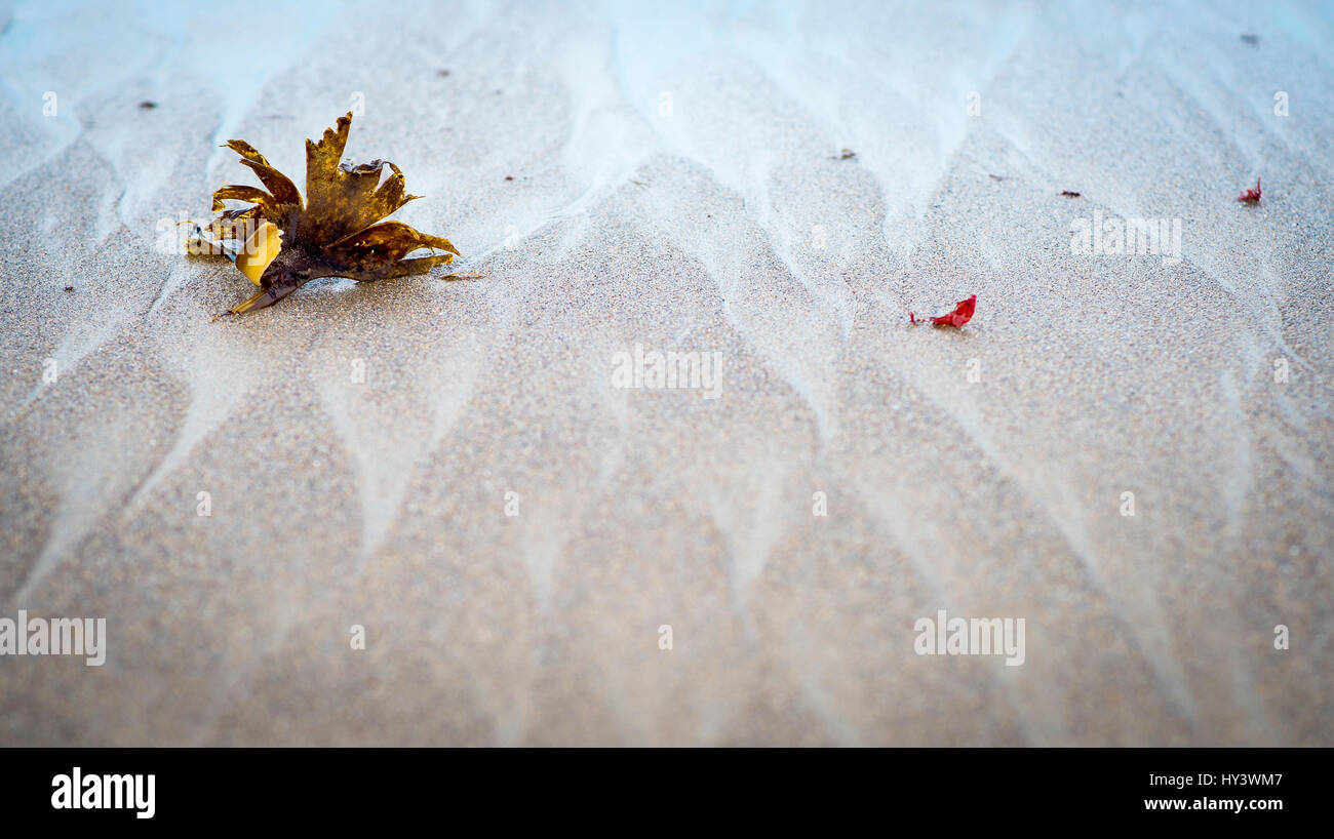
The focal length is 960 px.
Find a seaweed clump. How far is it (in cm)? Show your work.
Location: (318, 225)
Edges: (195, 230), (448, 240)
Size in pixels = √((448 − 195)² + (240 − 230)²) = 253 px
Physical size ≈ 12.5 cm
Depth = focal length × physical size / size in pixels = 960 × 12.5 / 253 = 47.4 cm
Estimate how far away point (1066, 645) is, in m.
0.338
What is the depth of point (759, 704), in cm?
32.8
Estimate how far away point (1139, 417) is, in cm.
40.9
